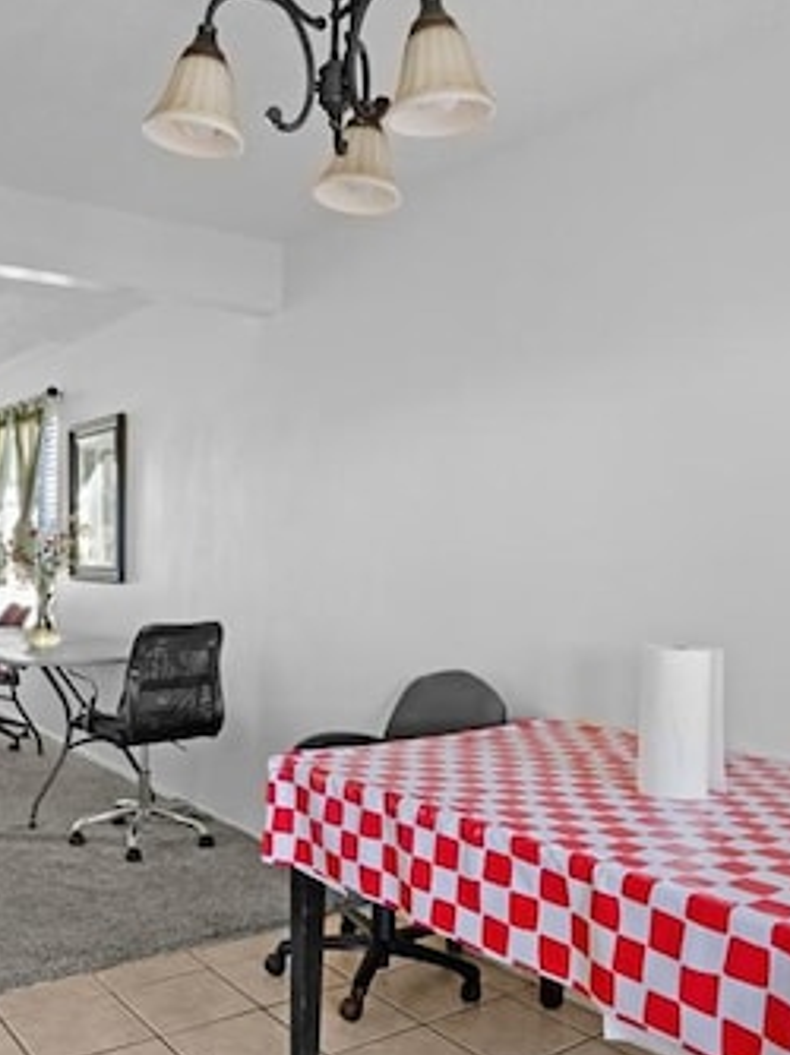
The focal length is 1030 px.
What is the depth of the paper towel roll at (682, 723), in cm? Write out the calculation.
Endpoints: (682, 647), (681, 799)
Physical size ~ 29.0 cm
Size in pixels = sqrt((682 - 681)**2 + (799 - 647)**2) = 152 px
Distance = focal length * physical size / size in pixels = 1030 * 29.0 / 152 = 196.5 cm
